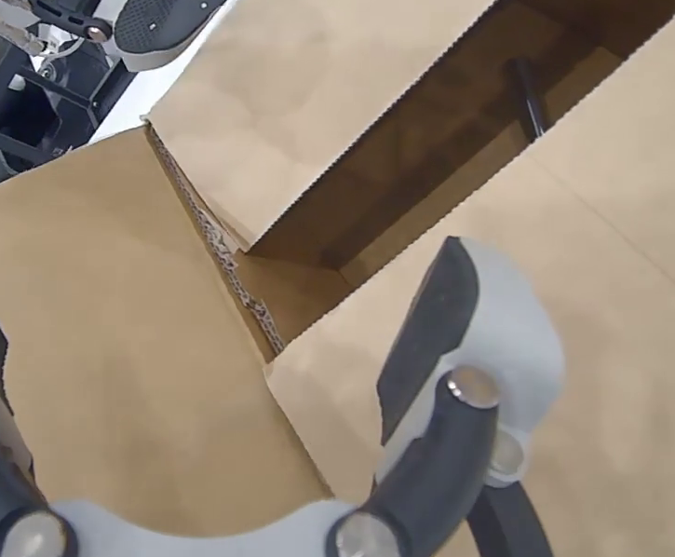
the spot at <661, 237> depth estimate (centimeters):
14
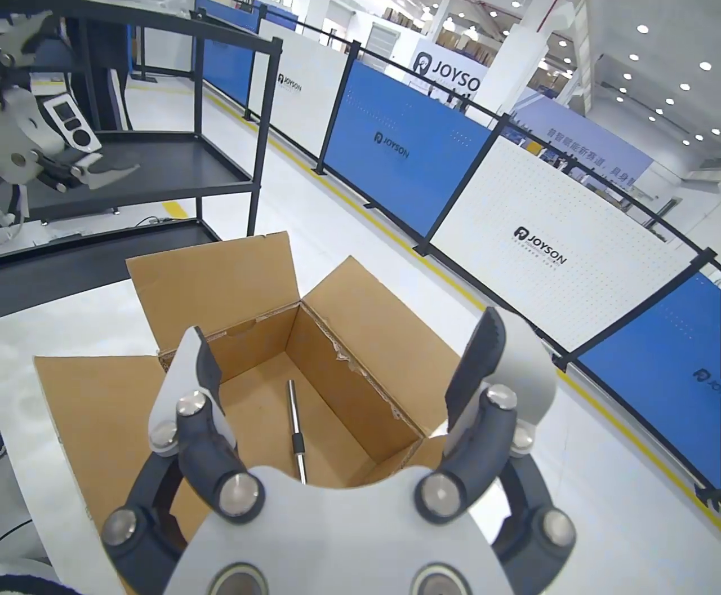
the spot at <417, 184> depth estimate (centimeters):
223
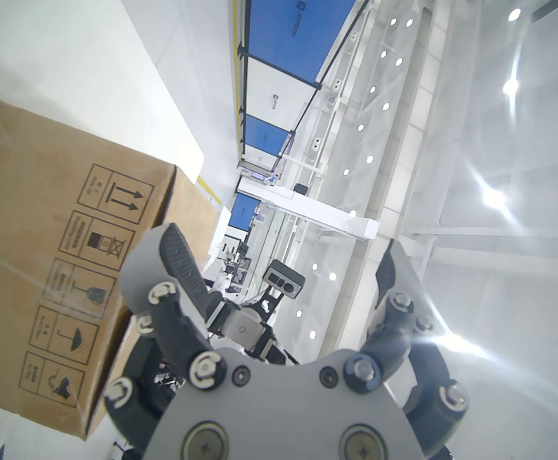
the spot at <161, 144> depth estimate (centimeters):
43
